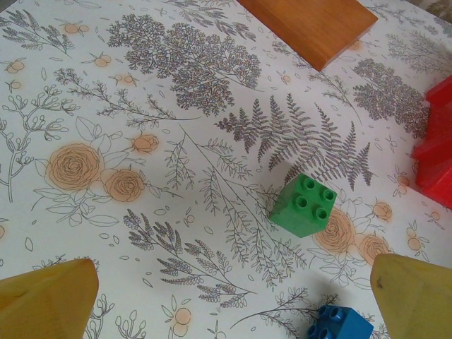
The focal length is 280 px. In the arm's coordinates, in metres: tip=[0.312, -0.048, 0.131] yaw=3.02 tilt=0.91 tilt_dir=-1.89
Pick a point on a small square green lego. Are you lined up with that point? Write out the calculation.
Small square green lego: pixel (305, 205)
Where the gripper would land if it went straight down: (193, 284)
Offset right in the picture ≈ 0.071 m
Offset up in the picture ≈ 0.050 m
Picture right, in the arm's axes = (cos(yaw), sin(yaw)) = (cos(3.02), sin(3.02)) = (-0.993, 0.121)
Picture up, in the arm's axes = (-sin(yaw), cos(yaw)) = (-0.121, -0.993)
Move = offset right * picture right + offset up * picture up = 0.071 * (-0.993, 0.121) + 0.050 * (-0.121, -0.993) = (-0.077, -0.041) m
Target = tip + move = (0.312, -0.048) + (-0.077, -0.041) = (0.235, -0.089) m
Distance to move = sqrt((-0.077)^2 + (-0.041)^2) = 0.087 m
Lined up (within 0.02 m)? 0.087 >= 0.02, so no
